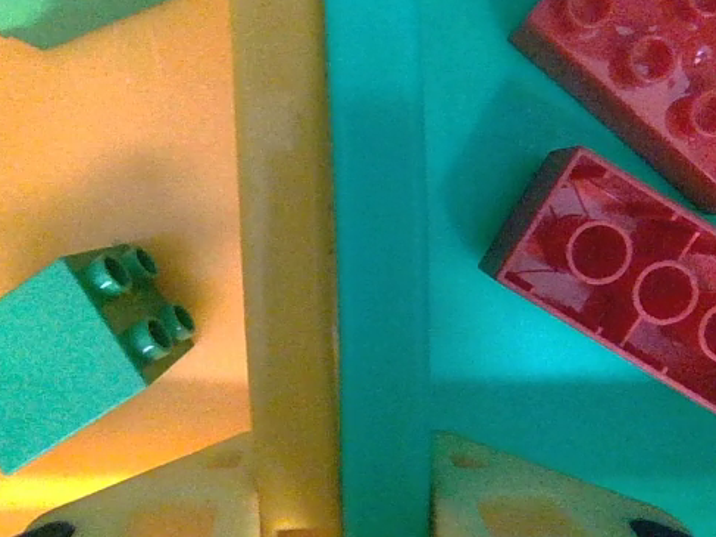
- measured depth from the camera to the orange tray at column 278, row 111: 62 mm
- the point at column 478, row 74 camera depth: 136 mm
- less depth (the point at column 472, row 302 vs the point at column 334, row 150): The point at column 334, row 150
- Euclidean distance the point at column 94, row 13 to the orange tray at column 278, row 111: 95 mm
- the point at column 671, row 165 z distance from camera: 128 mm
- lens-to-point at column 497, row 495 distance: 71 mm
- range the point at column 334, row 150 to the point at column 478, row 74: 87 mm
